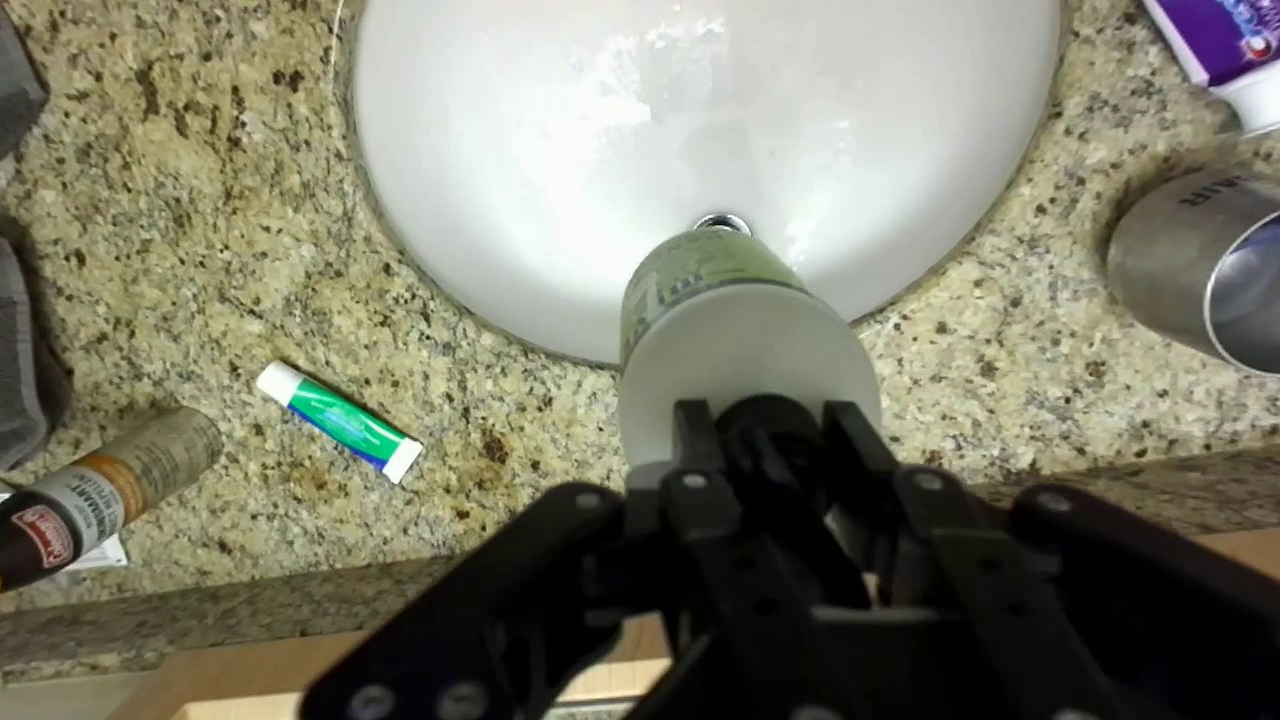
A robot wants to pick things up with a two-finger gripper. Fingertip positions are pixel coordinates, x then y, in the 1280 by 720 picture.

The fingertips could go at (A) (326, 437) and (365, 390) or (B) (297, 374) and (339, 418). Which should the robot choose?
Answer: A

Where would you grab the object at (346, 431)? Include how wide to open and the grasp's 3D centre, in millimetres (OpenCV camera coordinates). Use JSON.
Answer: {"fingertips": [[317, 445], [372, 380]], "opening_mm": 72, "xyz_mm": [-209, 35, 519]}

